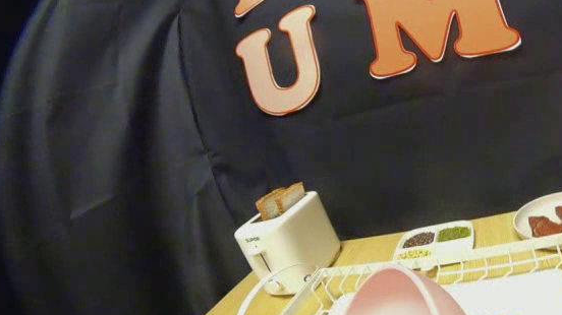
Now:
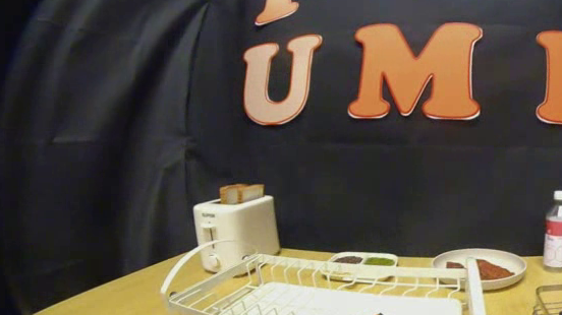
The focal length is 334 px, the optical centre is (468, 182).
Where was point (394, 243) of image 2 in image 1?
[463, 206]
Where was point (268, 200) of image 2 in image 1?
[312, 197]
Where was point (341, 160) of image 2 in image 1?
[381, 129]
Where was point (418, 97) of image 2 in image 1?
[446, 38]
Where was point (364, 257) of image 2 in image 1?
[436, 231]
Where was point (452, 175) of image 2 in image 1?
[511, 119]
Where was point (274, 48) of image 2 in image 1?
[265, 33]
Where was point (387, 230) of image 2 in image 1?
[451, 193]
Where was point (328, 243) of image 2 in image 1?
[391, 223]
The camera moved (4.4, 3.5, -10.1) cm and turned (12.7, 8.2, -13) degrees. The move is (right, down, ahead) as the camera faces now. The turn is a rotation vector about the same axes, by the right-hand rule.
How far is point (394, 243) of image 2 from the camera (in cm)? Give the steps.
Same point in image 1: (463, 206)
Lens distortion: too large to triangulate
Depth ≈ 82.2 cm
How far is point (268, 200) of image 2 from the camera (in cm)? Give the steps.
Same point in image 1: (312, 197)
Lens distortion: too large to triangulate
Depth ≈ 65.1 cm
